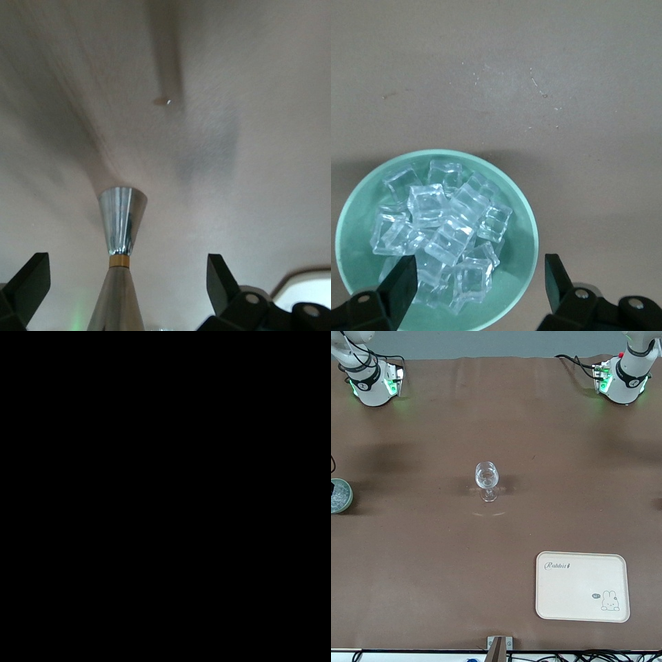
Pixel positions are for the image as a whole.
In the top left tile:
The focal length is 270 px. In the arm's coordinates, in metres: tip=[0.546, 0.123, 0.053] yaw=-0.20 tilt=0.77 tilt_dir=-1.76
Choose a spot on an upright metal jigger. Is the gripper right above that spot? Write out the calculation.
Upright metal jigger: pixel (120, 227)
Where the gripper would land: (128, 269)
Offset right in the image ≈ -0.007 m
Offset up in the image ≈ -0.011 m, ignoring height (the point only appears above the landing spot because of the viewpoint)
Image right, in the arm's axes = (cos(yaw), sin(yaw)) = (cos(-0.20), sin(-0.20)) = (0.980, -0.199)
Image up, in the arm's axes = (-sin(yaw), cos(yaw)) = (0.199, 0.980)
Move = offset right × image right + offset up × image up = -0.007 × (0.980, -0.199) + (-0.011) × (0.199, 0.980) = (-0.009, -0.009) m
Target = tip + move = (0.546, 0.123) + (-0.009, -0.009) = (0.537, 0.114) m
Length of the move = √((-0.009)² + (-0.009)²) = 0.013 m
Lined up (within 0.02 m)? 0.013 < 0.02, so yes
